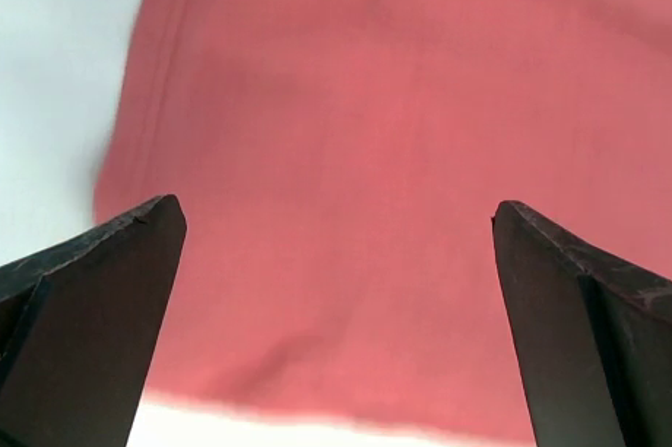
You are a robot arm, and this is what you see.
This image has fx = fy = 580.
fingertips to the cloth near (x=430, y=6) along approach axis: 0.147 m
lateral gap to the cloth near (x=430, y=6): right: 0.040 m
